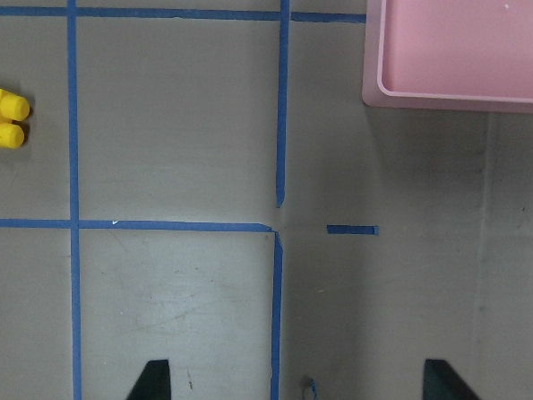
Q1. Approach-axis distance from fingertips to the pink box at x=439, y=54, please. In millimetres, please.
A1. Still 333 millimetres.

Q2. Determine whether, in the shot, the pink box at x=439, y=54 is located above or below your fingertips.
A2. In the shot, the pink box at x=439, y=54 is above the fingertips.

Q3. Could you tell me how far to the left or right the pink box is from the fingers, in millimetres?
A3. I'd say 178 millimetres right.

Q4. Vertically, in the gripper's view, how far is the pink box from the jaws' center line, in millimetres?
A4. Move 204 millimetres up.

